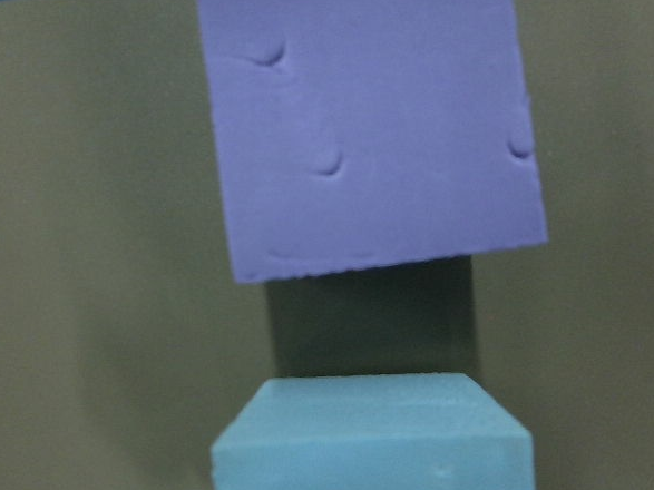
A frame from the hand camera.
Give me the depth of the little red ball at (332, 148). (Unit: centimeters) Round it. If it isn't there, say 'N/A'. N/A
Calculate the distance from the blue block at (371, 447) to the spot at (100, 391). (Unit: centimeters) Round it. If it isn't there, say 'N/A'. 10cm
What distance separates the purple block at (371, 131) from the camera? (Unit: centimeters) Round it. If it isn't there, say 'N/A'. 10cm
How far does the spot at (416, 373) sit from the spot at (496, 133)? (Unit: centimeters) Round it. 9cm
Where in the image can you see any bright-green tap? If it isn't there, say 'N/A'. N/A
